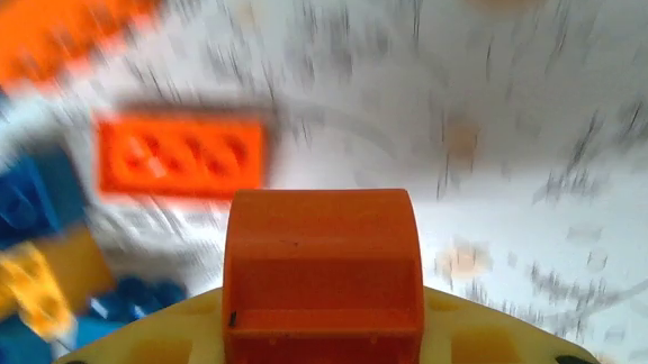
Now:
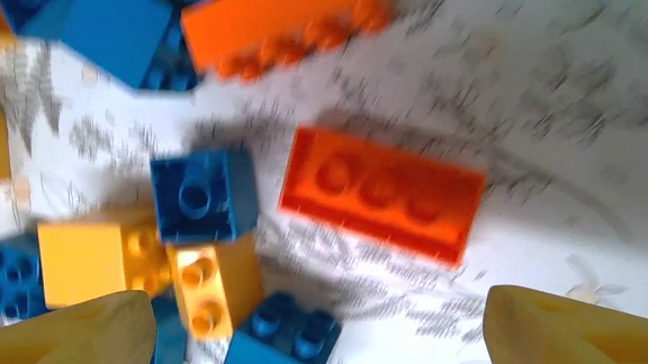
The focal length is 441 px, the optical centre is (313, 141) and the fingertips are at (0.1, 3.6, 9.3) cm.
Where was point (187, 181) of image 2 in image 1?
[4, 193]
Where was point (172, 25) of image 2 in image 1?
out of view
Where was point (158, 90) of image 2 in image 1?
out of view
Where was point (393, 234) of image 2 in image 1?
[203, 194]
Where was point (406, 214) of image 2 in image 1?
[211, 174]
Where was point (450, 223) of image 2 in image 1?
[247, 174]
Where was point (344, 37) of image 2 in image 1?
[116, 26]
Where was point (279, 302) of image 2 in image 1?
[126, 284]
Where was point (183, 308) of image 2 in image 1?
[22, 311]
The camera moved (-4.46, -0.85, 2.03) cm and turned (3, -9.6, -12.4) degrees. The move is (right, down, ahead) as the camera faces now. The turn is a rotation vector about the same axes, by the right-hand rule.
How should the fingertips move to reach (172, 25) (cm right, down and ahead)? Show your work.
Match in image 1: out of view, so can't triangulate
Estimated depth ≈ 14.5 cm
Right of the camera = (x - centre x) * depth / focal length = (172 - 313) * 14.5 / 441 = -4.6 cm
Down from the camera = (y - centre y) * depth / focal length = (25 - 141) * 14.5 / 441 = -3.8 cm
Offset = (right, down, depth) - fingertips = (-4.6, -3.8, 14.5) - (0.1, 3.6, 9.3) = (-4.7, -7.4, 5.2) cm
Between the fingers? no
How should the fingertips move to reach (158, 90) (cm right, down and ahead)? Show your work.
Match in image 1: out of view, so can't triangulate
Estimated depth ≈ 15.4 cm
Right of the camera = (x - centre x) * depth / focal length = (158 - 313) * 15.4 / 441 = -5.4 cm
Down from the camera = (y - centre y) * depth / focal length = (90 - 141) * 15.4 / 441 = -1.8 cm
Offset = (right, down, depth) - fingertips = (-5.4, -1.8, 15.4) - (0.1, 3.6, 9.3) = (-5.5, -5.4, 6.1) cm
Between the fingers? no
